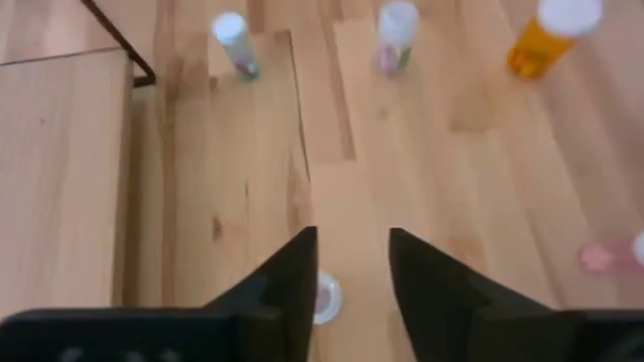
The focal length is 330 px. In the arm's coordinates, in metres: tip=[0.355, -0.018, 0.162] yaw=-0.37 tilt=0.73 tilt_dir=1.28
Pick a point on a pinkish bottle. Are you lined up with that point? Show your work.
Pinkish bottle: at (326, 300)
Spot straight below the gripper: (353, 283)
Gap right in the image ≈ -0.022 m
Gap up in the image ≈ -0.012 m
Image right, in the arm's axes = (cos(yaw), sin(yaw)) = (cos(-0.37), sin(-0.37)) = (0.932, -0.362)
Image up, in the arm's axes = (-sin(yaw), cos(yaw)) = (0.362, 0.932)
Move = gap right × image right + gap up × image up = -0.022 × (0.932, -0.362) + (-0.012) × (0.362, 0.932) = (-0.025, -0.003) m
Goal = tip + move = (0.355, -0.018) + (-0.025, -0.003) = (0.330, -0.021) m
Length of the move = √((-0.025)² + (-0.003)²) = 0.025 m
Lined up (within 0.02 m)? 0.025 ≥ 0.02, so no
